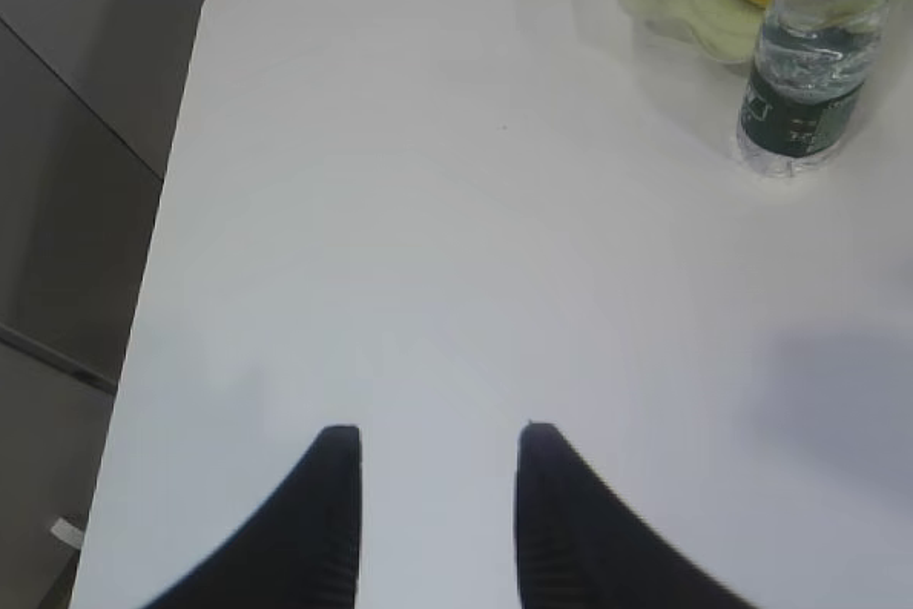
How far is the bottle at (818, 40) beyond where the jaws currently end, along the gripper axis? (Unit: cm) About 30.1 cm
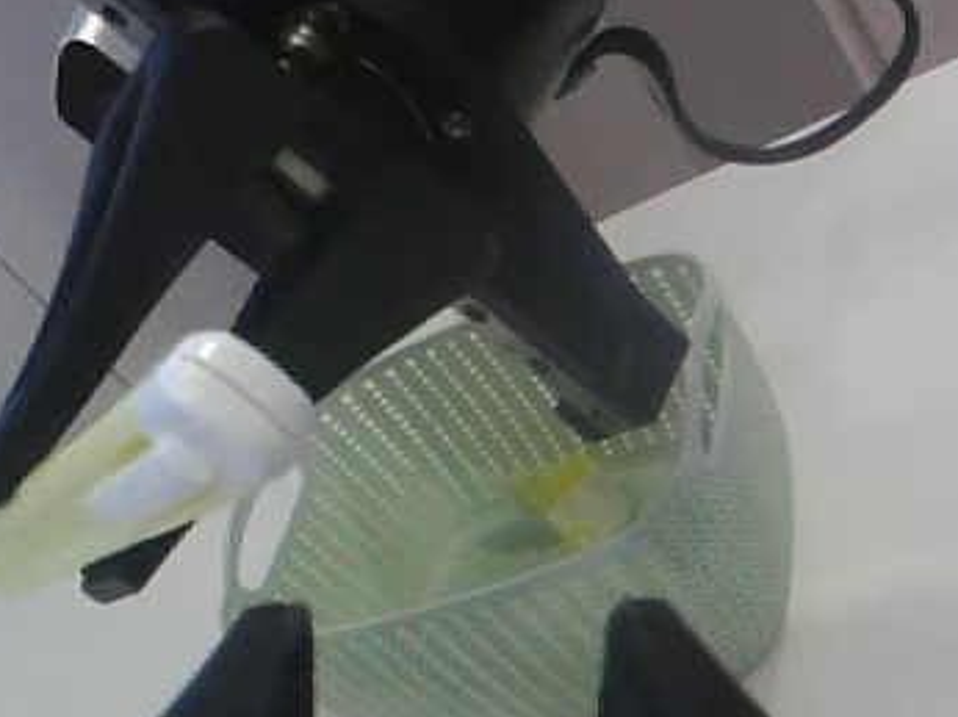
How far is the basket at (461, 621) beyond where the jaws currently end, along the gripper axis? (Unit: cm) About 28.1 cm
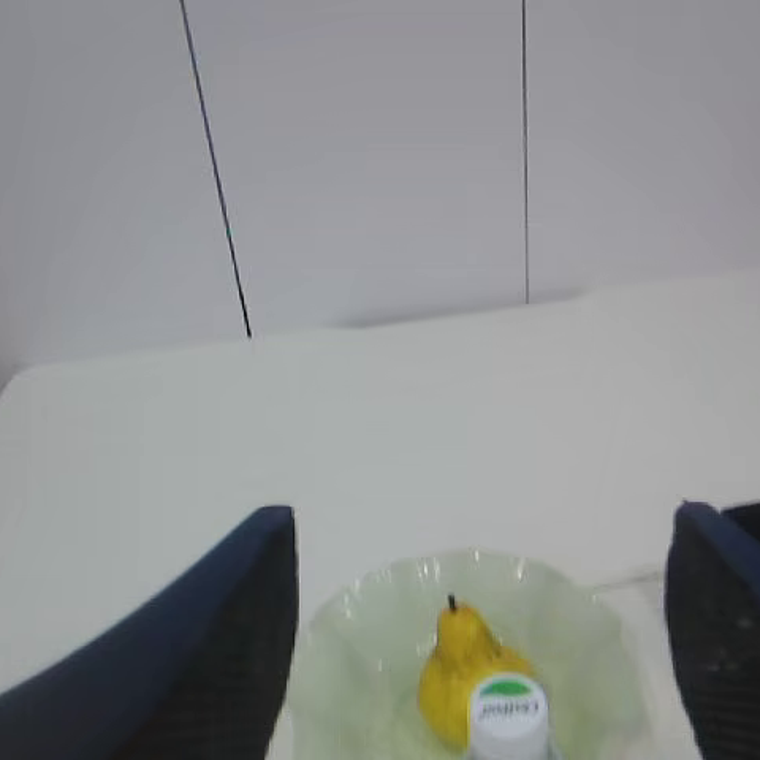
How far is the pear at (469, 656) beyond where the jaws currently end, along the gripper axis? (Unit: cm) About 26.6 cm
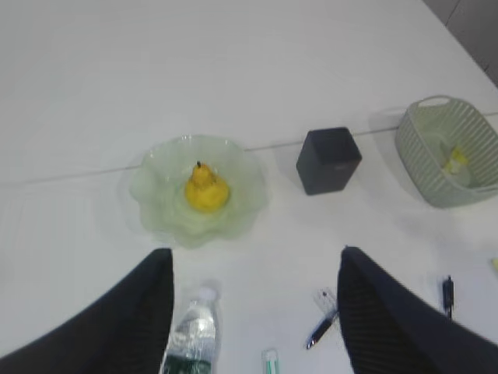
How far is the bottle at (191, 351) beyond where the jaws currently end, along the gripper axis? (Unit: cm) About 27.5 cm
